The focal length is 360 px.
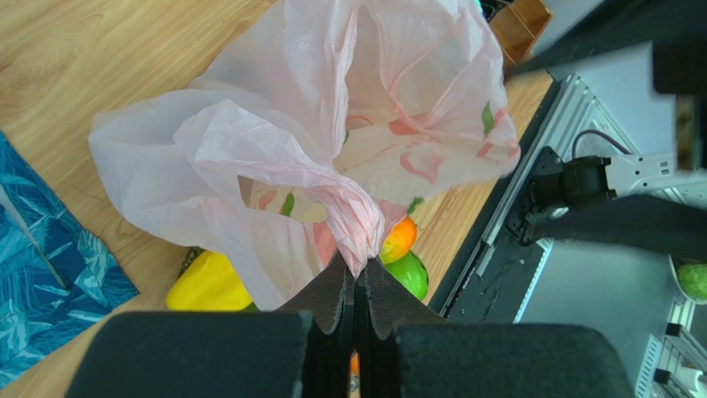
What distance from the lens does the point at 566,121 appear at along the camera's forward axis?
729 mm

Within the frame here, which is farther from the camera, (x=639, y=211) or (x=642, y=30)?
(x=639, y=211)

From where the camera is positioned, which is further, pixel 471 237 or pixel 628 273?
pixel 628 273

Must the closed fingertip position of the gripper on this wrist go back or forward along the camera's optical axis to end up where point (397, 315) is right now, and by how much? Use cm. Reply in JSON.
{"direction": "back", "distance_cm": 7.3}

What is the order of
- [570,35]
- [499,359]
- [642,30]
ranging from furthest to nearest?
1. [570,35]
2. [642,30]
3. [499,359]

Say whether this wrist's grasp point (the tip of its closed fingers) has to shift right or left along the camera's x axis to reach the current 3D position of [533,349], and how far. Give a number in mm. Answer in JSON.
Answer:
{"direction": "right", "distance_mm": 16}

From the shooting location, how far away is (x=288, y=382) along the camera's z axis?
30 millimetres

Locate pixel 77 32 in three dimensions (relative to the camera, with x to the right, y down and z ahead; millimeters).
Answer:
(-311, -188, 391)

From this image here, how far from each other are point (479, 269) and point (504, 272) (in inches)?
2.03

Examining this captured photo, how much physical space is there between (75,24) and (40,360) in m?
0.349

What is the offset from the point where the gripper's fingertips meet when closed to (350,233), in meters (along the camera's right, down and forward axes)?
(-0.002, -0.009, -0.035)

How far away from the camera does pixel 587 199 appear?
1.761 ft

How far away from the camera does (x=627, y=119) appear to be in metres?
0.785

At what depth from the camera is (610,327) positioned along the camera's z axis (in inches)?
27.48

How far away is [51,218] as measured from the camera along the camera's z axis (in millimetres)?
349

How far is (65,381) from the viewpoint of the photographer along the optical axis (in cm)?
34.9

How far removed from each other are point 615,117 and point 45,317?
1.036 metres

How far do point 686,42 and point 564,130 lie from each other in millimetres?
620

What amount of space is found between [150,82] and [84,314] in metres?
0.261

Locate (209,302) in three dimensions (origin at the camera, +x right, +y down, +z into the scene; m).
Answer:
(-0.145, 0.097, 0.348)

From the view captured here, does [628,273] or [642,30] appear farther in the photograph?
[628,273]

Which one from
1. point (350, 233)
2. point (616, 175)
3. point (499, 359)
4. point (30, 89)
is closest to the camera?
point (499, 359)

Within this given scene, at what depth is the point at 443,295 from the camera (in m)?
0.555

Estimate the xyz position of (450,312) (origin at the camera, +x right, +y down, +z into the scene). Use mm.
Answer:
(141, 168, 549)

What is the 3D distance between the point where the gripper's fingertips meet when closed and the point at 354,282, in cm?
4.9

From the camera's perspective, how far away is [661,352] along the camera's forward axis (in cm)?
75.5

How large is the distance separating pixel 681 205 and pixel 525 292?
487 mm
